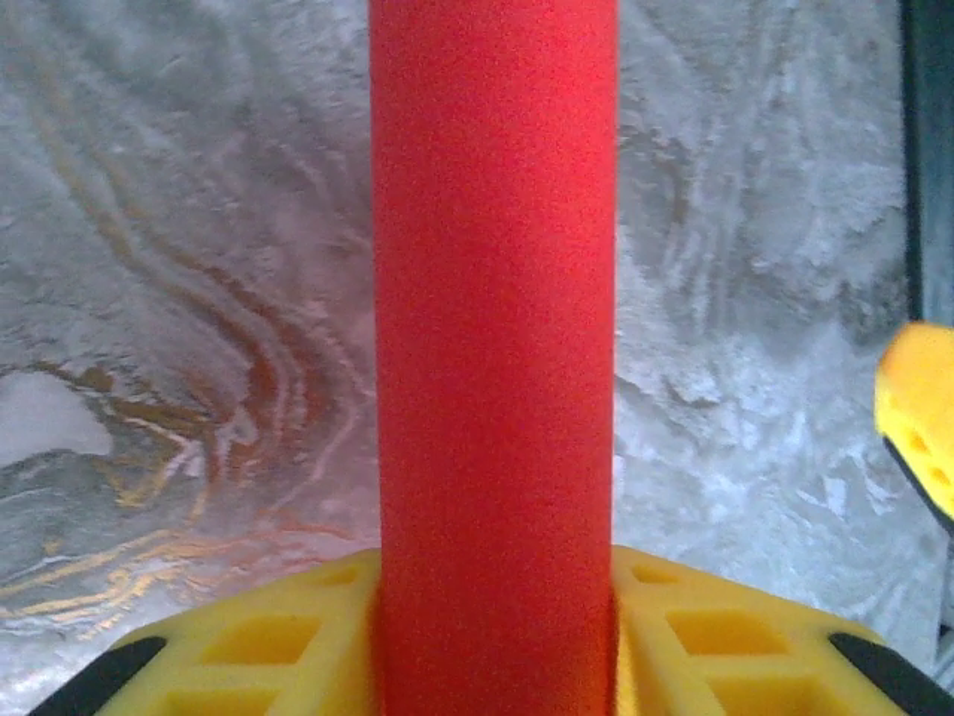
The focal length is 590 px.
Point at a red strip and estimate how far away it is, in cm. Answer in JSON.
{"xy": [492, 328], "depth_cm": 5.9}
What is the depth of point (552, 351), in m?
0.06
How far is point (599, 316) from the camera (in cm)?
6.5
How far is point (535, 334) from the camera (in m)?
0.06
